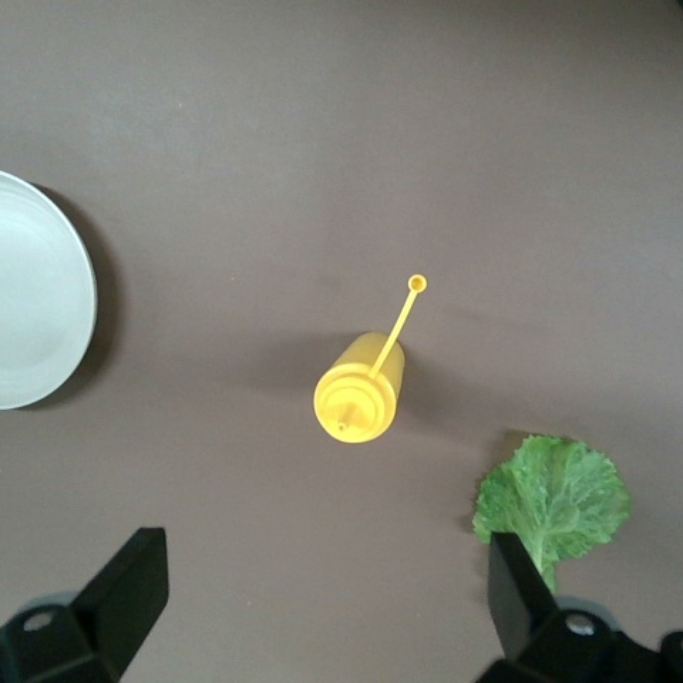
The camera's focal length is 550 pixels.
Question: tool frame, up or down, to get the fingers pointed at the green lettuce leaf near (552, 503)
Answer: down

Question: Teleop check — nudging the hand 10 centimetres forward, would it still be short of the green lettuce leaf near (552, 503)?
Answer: yes

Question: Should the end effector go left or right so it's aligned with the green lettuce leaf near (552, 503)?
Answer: right

